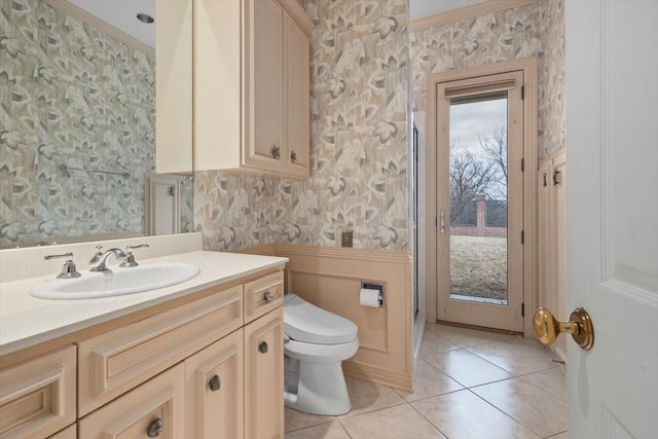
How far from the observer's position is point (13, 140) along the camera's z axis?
0.98 metres

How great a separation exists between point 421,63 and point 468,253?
1888mm

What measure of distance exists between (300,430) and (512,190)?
8.14 ft

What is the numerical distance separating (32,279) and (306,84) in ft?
5.64

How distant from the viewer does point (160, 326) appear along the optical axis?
2.56 feet

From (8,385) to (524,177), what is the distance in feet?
10.3

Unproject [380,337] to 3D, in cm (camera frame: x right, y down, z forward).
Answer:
(34, 77, 196)

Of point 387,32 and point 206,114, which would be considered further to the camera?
point 387,32

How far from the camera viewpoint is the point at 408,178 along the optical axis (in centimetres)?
188

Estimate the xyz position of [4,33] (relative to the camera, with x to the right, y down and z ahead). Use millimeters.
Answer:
(-1032, -592, 962)

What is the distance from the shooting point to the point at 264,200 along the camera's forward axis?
2.19 metres

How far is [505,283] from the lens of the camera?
2.75 meters

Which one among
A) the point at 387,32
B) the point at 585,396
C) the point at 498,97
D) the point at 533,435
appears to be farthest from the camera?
the point at 498,97

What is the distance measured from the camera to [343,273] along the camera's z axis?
2035 mm

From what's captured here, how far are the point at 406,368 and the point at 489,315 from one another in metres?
1.34

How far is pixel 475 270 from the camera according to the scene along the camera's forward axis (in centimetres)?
284

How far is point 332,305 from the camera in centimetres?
209

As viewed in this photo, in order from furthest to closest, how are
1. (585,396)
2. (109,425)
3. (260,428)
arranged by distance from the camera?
(260,428) > (109,425) > (585,396)

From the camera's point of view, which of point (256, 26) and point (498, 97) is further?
point (498, 97)

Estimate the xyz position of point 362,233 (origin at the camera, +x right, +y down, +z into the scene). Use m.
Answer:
(0.22, 0.09, 1.99)

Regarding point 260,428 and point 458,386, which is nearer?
point 260,428

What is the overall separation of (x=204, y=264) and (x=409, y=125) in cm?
145

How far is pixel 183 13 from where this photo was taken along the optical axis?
4.96ft
